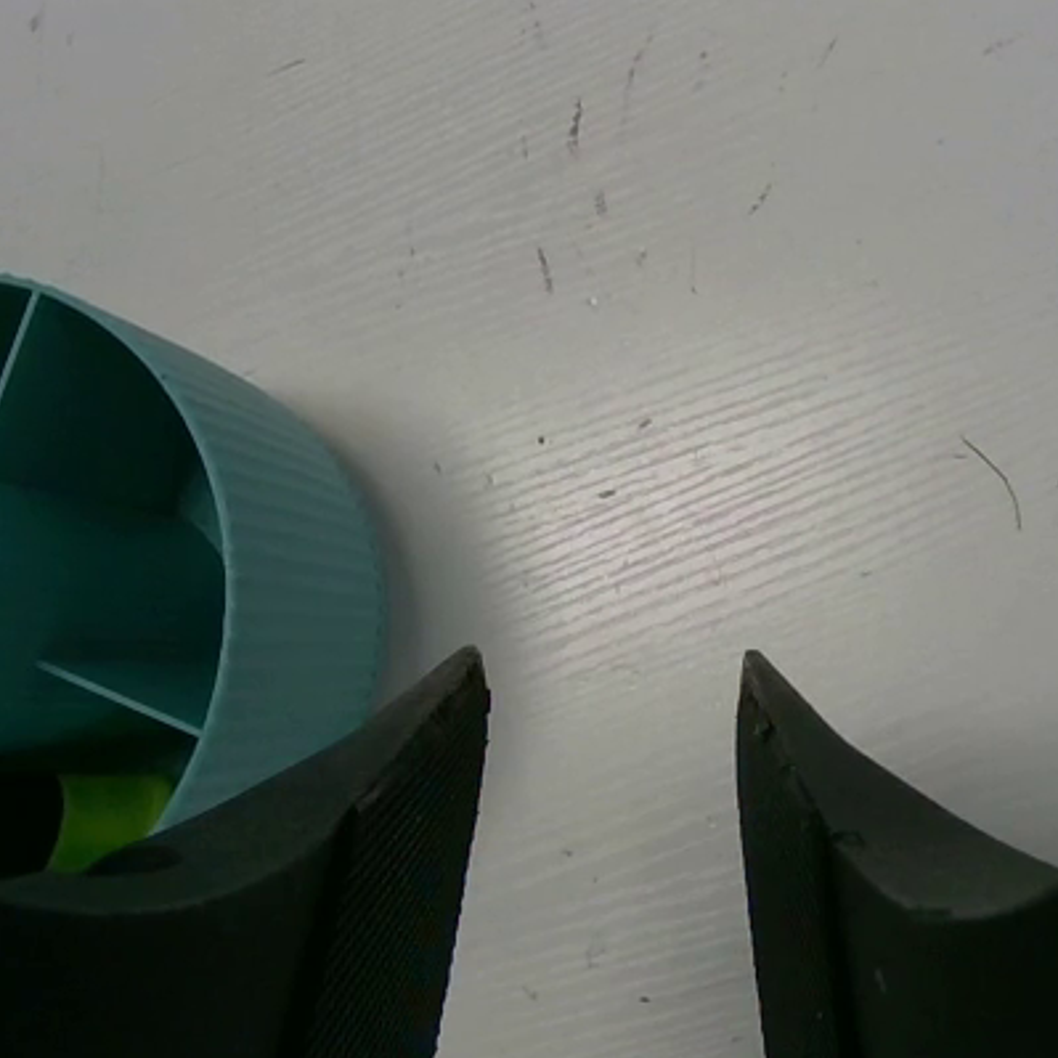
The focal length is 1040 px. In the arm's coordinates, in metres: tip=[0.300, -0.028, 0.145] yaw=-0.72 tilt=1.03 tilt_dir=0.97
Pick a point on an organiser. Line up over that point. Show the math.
Organiser: pixel (282, 603)
Where the gripper would land: (726, 683)
Gap right in the picture ≈ -0.085 m
Gap up in the picture ≈ 0.016 m
Picture right, in the arm's axes = (cos(yaw), sin(yaw)) = (cos(-0.72), sin(-0.72)) = (0.752, -0.659)
Picture up, in the arm's axes = (-sin(yaw), cos(yaw)) = (0.659, 0.752)
Move = gap right × picture right + gap up × picture up = -0.085 × (0.752, -0.659) + 0.016 × (0.659, 0.752) = (-0.053, 0.068) m
Goal = tip + move = (0.300, -0.028) + (-0.053, 0.068) = (0.247, 0.040) m
Distance to move = √((-0.053)² + 0.068²) = 0.086 m
Lined up already (within 0.02 m)? 0.086 ≥ 0.02, so no
